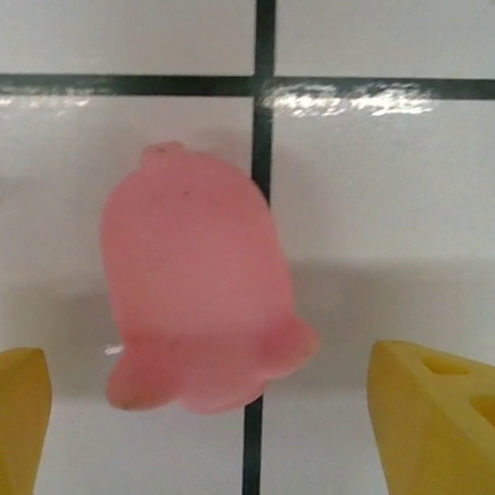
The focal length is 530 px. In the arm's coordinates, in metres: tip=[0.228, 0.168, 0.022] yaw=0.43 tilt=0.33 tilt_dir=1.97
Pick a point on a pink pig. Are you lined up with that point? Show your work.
Pink pig: at (212, 327)
Going straight down, the gripper lands at: (207, 374)
Error right in the picture ≈ 0.001 m
Error up in the picture ≈ 0.012 m
Picture right, in the arm's axes = (cos(yaw), sin(yaw)) = (cos(0.43), sin(0.43)) = (0.909, 0.417)
Picture up, in the arm's axes = (-sin(yaw), cos(yaw)) = (-0.417, 0.909)
Move = error right · picture right + error up · picture up = 0.001 · (0.909, 0.417) + 0.012 · (-0.417, 0.909) = (-0.004, 0.011) m
Goal = tip + move = (0.228, 0.168) + (-0.004, 0.011) = (0.224, 0.179) m
Distance to move = √((-0.004)² + 0.011²) = 0.012 m
Lined up (within 0.02 m)? 0.012 < 0.02, so yes
